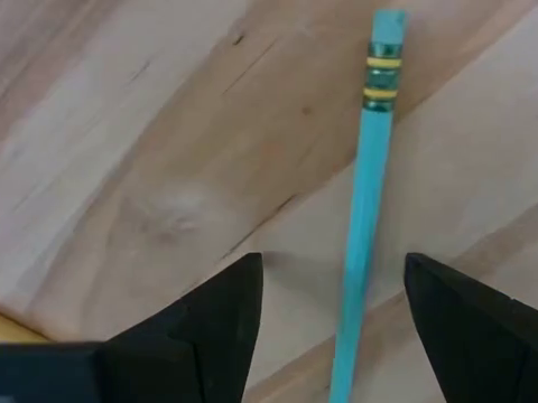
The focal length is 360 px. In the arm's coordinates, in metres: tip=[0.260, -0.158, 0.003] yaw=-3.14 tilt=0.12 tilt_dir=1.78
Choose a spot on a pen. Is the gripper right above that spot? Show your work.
Pen: at (364, 213)
Going straight down, the gripper lands at: (330, 236)
Gap right in the picture ≈ 0.008 m
Gap up in the picture ≈ 0.015 m
Picture right, in the arm's axes = (cos(yaw), sin(yaw)) = (cos(-3.14), sin(-3.14)) = (-1.000, -0.002)
Picture up, in the arm's axes = (-sin(yaw), cos(yaw)) = (0.002, -1.000)
Move = gap right × picture right + gap up × picture up = 0.008 × (-1.000, -0.002) + 0.015 × (0.002, -1.000) = (-0.008, -0.015) m
New position = tip + move = (0.260, -0.158) + (-0.008, -0.015) = (0.252, -0.173) m
Distance to move = √((-0.008)² + (-0.015)²) = 0.017 m
Lined up (within 0.02 m)? 0.017 < 0.02, so yes
